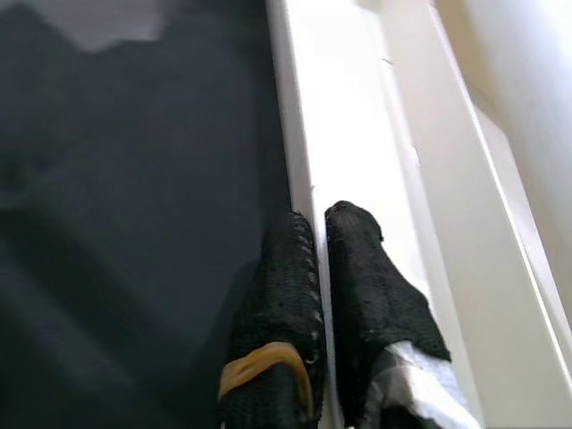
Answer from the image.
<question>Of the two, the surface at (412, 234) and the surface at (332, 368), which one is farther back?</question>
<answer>Farther: the surface at (412, 234)</answer>
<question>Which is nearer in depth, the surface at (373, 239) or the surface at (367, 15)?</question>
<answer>I'd say the surface at (373, 239).</answer>
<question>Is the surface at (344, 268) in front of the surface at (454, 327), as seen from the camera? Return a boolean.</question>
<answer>True</answer>
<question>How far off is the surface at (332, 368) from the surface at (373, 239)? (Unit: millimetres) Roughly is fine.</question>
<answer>~27 millimetres</answer>
